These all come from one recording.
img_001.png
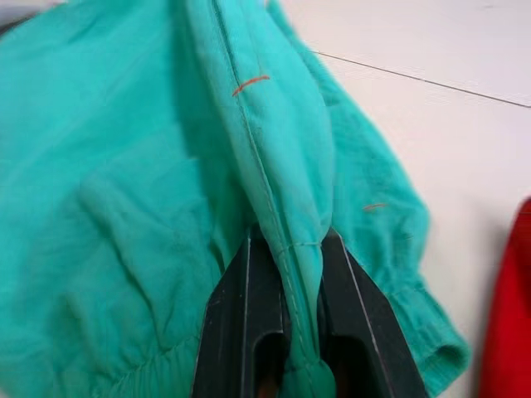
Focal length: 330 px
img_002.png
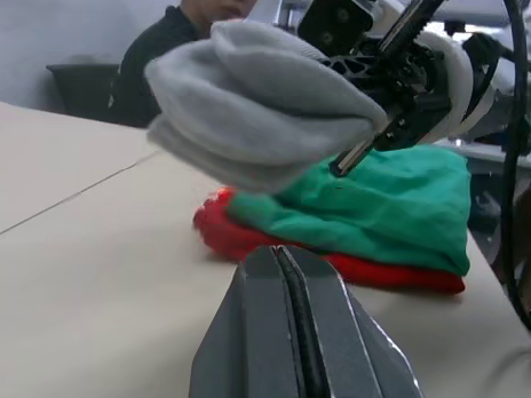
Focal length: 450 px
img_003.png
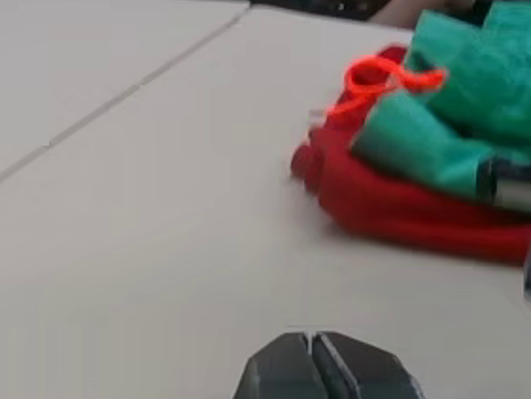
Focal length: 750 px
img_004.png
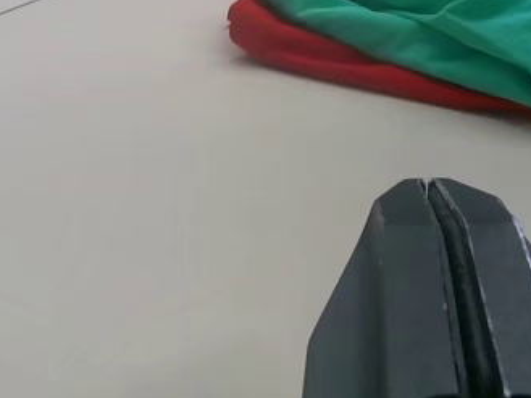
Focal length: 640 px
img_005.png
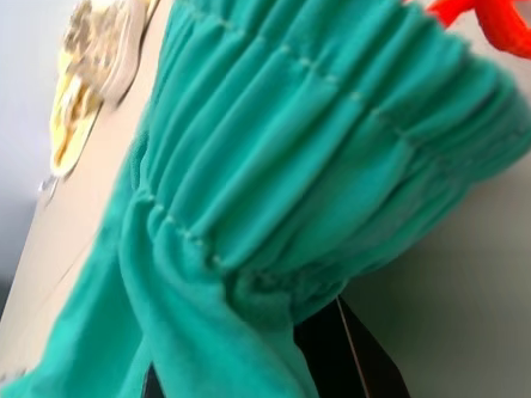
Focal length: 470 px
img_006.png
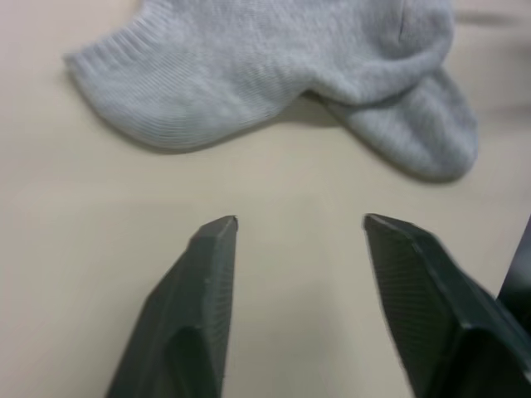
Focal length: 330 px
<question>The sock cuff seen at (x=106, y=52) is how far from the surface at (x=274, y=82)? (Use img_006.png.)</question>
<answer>About 0.072 m.</answer>
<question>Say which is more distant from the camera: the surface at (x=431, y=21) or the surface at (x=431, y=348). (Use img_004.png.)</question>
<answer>The surface at (x=431, y=21).</answer>
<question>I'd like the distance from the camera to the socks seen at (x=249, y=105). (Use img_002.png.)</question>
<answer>About 0.164 m.</answer>
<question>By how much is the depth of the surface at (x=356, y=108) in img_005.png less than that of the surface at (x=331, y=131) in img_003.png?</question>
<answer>0.311 m.</answer>
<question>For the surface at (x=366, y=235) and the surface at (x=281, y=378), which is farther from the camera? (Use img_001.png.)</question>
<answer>The surface at (x=366, y=235).</answer>
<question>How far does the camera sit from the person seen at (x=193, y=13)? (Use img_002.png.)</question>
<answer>About 0.958 m.</answer>
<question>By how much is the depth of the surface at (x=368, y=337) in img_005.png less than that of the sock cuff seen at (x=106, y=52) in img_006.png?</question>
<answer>0.068 m.</answer>
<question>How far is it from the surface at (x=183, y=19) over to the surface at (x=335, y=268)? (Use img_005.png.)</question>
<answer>About 0.042 m.</answer>
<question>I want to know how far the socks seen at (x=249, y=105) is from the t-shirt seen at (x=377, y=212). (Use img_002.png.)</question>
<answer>About 0.221 m.</answer>
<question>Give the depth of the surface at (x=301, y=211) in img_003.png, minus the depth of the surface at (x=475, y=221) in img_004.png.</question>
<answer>0.280 m.</answer>
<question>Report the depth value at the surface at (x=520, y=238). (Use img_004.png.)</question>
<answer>About 0.072 m.</answer>
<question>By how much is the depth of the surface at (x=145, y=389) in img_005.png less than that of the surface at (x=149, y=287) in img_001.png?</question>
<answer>0.035 m.</answer>
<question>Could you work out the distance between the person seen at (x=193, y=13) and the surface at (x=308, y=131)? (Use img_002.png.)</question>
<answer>About 0.885 m.</answer>
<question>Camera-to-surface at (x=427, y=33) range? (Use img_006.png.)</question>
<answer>About 0.170 m.</answer>
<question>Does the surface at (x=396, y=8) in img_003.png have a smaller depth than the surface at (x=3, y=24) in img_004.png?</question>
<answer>No.</answer>
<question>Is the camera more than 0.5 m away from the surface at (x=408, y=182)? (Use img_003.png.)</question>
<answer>No.</answer>
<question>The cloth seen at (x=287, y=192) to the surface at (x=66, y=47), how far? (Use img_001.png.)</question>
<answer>About 0.207 m.</answer>
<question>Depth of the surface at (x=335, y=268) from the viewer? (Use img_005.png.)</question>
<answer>About 0.065 m.</answer>
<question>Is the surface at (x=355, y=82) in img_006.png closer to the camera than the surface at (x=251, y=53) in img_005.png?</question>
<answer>No.</answer>
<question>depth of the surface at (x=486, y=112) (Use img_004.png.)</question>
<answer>About 0.355 m.</answer>
